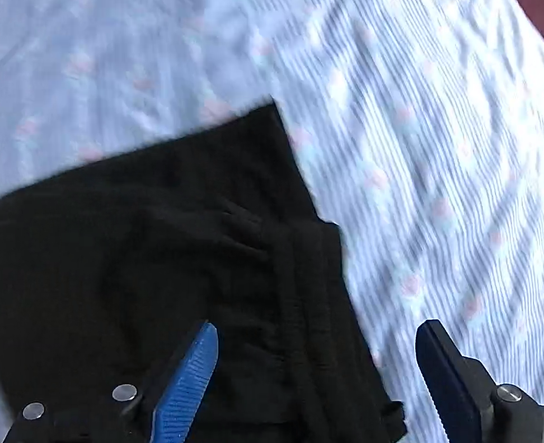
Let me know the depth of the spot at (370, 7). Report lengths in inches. 12.6 in from the camera.
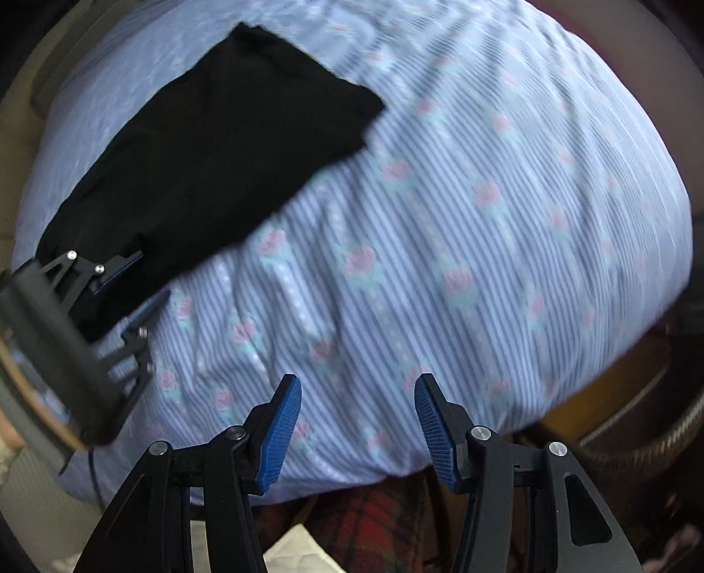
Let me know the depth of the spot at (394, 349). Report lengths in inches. 6.7 in from the camera.
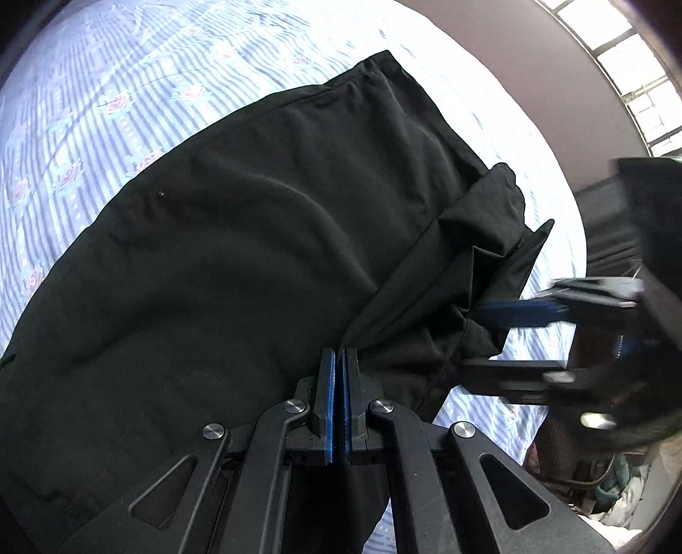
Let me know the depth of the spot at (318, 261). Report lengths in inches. 5.7 in from the camera.
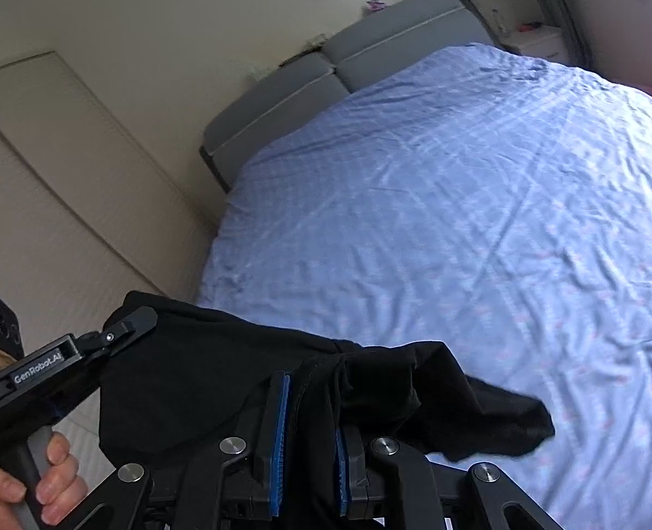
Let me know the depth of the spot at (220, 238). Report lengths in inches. 57.2 in from the camera.
